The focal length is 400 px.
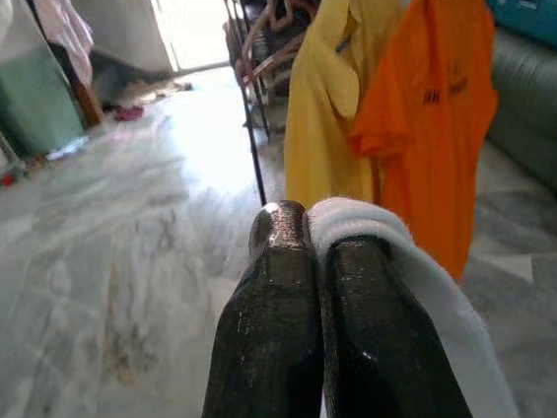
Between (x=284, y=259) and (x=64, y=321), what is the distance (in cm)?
133.6

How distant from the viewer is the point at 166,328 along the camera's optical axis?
1.111m

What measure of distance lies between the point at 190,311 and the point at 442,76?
88.6 cm

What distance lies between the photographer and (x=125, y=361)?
3.440 feet

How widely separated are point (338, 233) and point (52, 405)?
3.819ft

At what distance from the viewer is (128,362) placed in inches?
41.13

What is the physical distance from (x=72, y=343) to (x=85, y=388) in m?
0.170

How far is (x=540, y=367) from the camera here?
865 millimetres

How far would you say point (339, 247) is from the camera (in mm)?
75

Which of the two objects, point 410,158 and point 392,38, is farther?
point 410,158

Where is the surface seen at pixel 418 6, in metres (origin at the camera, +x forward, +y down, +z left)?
(0.554, -0.288, -0.199)

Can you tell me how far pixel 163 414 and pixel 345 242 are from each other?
39.20 inches

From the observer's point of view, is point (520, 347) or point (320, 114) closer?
point (320, 114)

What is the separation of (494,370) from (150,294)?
123.8 centimetres

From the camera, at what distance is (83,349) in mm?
1106

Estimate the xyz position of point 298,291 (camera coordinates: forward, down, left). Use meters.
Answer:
(0.065, 0.013, -0.003)

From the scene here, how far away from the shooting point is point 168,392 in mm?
957

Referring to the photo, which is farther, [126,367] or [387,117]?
[126,367]

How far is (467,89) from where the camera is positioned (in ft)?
2.439

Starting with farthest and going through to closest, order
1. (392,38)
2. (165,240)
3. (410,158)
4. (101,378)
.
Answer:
1. (165,240)
2. (101,378)
3. (410,158)
4. (392,38)

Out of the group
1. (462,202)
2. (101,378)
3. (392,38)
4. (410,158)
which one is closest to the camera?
(392,38)

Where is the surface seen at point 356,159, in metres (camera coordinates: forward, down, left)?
(0.677, -0.085, -0.133)

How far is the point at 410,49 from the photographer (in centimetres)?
56.0
